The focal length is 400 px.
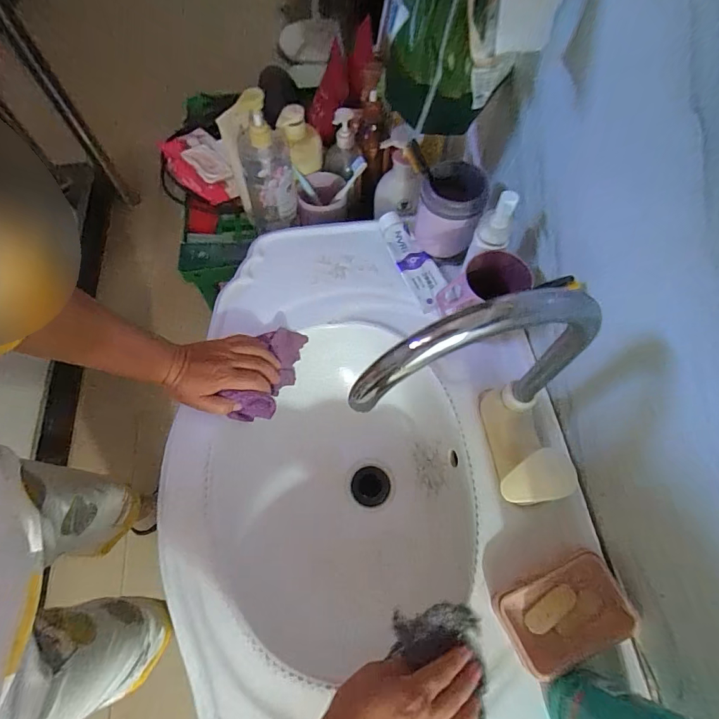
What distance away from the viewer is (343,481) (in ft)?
1.998

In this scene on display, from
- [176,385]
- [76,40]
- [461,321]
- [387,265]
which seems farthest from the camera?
[76,40]

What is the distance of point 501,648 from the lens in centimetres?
42.1

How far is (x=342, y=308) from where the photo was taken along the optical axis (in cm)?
59.3

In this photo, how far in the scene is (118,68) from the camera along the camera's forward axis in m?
1.173

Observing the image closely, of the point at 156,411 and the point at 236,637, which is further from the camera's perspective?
the point at 156,411

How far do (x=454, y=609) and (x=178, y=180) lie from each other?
83.0 cm

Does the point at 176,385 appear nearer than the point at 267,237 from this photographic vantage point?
Yes

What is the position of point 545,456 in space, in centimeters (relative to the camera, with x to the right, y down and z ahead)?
(18.8, 9.8, 40.8)

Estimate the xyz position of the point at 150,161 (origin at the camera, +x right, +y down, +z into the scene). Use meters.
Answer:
(-0.702, -0.664, 1.357)

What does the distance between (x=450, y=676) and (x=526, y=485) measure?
18.8 centimetres

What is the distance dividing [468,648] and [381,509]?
22.0cm

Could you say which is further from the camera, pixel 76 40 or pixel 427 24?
pixel 76 40

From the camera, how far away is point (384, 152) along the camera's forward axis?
604 mm

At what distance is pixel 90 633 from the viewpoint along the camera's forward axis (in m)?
0.542

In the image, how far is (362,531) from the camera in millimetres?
579

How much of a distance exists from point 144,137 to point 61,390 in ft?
2.748

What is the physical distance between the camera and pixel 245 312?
22.97 inches

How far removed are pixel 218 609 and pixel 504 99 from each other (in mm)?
740

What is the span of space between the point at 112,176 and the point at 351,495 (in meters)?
1.464

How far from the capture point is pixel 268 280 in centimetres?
60.4

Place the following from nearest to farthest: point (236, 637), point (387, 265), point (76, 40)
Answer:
point (236, 637) < point (387, 265) < point (76, 40)

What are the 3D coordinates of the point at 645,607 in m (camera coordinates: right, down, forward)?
(0.269, 0.234, 0.380)
